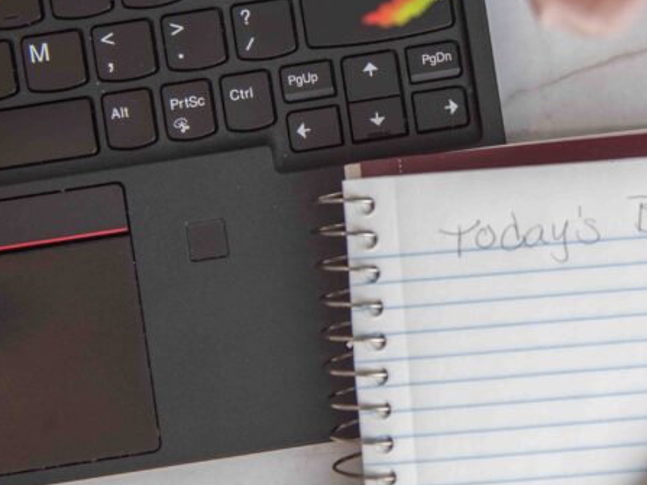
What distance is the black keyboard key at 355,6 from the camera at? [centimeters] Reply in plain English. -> Roughly 44.8 centimetres from the viewpoint.
